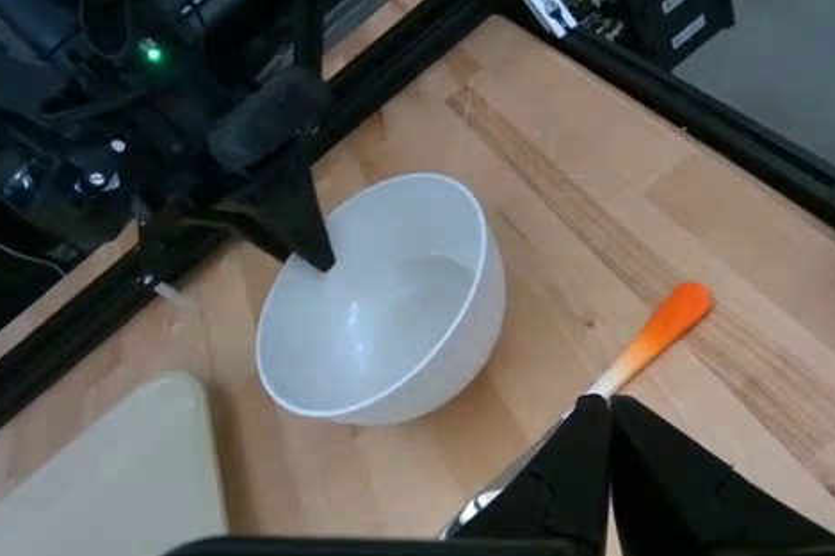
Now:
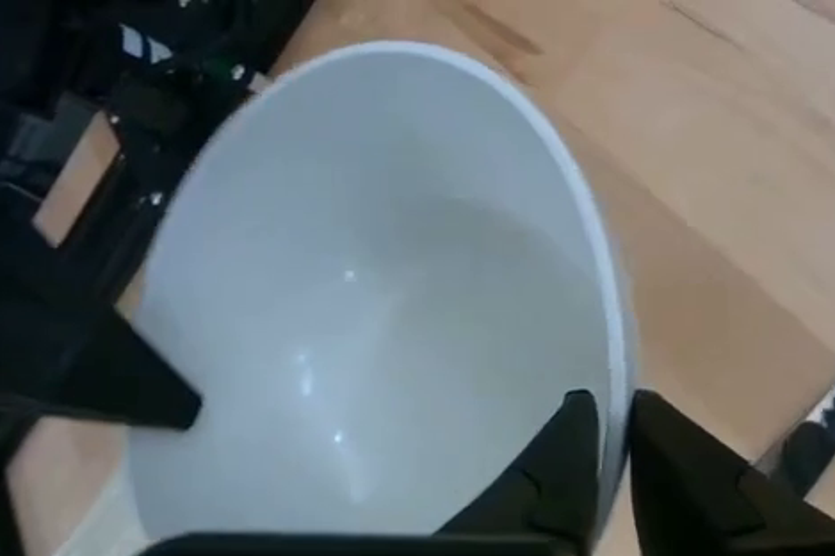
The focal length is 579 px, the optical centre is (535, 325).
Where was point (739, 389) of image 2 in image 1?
[467, 457]
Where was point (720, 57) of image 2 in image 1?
[515, 248]
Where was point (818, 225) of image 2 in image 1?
[538, 356]
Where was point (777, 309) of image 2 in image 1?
[502, 406]
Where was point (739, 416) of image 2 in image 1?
[462, 475]
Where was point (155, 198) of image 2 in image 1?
[148, 278]
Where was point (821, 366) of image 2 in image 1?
[516, 446]
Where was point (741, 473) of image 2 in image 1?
on the gripper
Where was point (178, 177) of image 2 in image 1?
[169, 269]
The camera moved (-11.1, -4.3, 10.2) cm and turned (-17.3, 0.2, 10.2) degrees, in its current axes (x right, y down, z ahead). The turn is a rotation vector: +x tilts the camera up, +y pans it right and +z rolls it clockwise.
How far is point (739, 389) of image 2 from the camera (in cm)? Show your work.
In image 1: (467, 457)
Lens distortion: small
Without the rotation = (467, 457) rotated by (17.3, -0.2, -10.2) degrees = (475, 291)
Disparity in x = 475 − 739 = -264 px
Pixels from centre = 475 − 535 = -60 px
Depth = (focal length × move right − pixels from centre × move ahead) / disparity = (579 × (-11.1) − (-60) × 10.2) / (-264) = (-6426.9 − (-612)) / (-264) = -5814.9 / (-264) = 22.0 cm
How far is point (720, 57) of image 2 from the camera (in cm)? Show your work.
In image 1: (515, 248)
Lens distortion: small
Without the rotation = (515, 248) rotated by (17.3, -0.2, -10.2) degrees = (480, 63)
Disparity in x = 480 − 720 = -240 px
Pixels from centre = 480 − 535 = -55 px
Depth = (focal length × move right − pixels from centre × move ahead) / disparity = (579 × (-11.1) − (-55) × 10.2) / (-240) = (-6426.9 − (-561)) / (-240) = -5865.9 / (-240) = 24.4 cm
